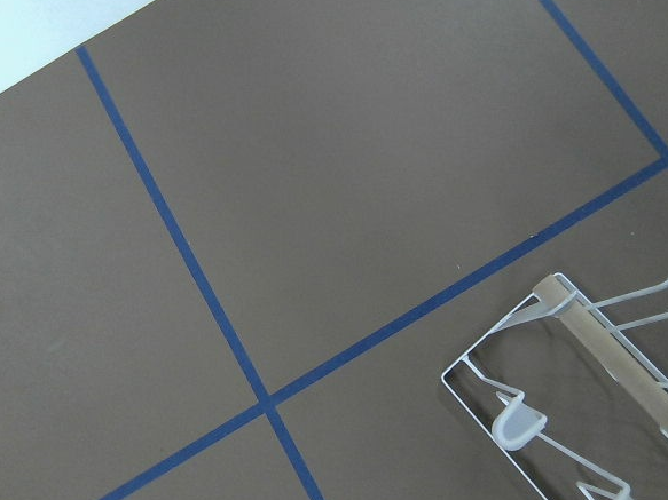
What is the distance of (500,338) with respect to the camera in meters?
0.44

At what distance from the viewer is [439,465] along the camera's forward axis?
425mm

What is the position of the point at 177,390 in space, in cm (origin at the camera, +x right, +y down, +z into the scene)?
(-13.7, 12.3, 46.5)

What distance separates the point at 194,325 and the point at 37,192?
209mm

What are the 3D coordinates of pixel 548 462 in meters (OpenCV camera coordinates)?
(0.170, 0.169, 0.415)

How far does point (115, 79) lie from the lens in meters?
0.54

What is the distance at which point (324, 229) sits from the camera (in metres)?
0.48

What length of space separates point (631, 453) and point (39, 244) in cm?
54.8

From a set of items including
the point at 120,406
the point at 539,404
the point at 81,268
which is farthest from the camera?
the point at 81,268

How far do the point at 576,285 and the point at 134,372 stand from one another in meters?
0.39

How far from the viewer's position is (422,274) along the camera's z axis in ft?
1.51

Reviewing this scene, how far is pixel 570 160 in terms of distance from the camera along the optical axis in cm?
46.3

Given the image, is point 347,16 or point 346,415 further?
point 347,16

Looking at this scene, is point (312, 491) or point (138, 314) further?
point (138, 314)

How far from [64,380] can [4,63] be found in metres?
0.43

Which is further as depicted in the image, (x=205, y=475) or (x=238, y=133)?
(x=238, y=133)

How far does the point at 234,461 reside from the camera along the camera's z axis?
44.6cm

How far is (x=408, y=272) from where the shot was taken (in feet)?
1.51

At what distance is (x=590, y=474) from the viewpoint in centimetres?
41.0

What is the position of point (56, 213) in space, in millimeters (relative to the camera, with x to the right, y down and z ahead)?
(-265, -35, 513)

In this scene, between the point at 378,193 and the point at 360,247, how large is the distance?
0.05 meters

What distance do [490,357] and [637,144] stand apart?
0.742ft

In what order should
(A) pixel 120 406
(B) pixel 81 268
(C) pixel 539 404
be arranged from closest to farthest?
(C) pixel 539 404 < (A) pixel 120 406 < (B) pixel 81 268
